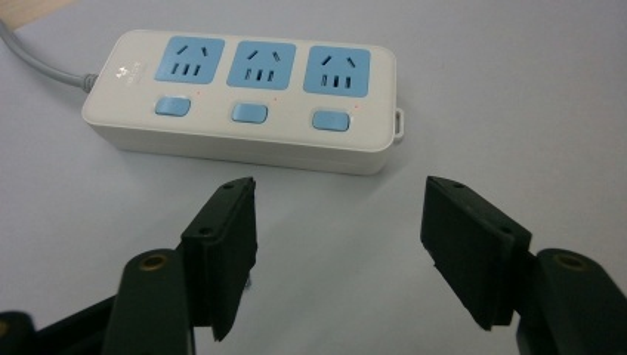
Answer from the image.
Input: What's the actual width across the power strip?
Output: 7.3 cm
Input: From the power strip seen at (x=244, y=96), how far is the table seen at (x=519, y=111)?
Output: 16.8 cm
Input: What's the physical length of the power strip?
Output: 17.9 cm
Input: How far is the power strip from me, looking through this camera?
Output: 17.0 cm
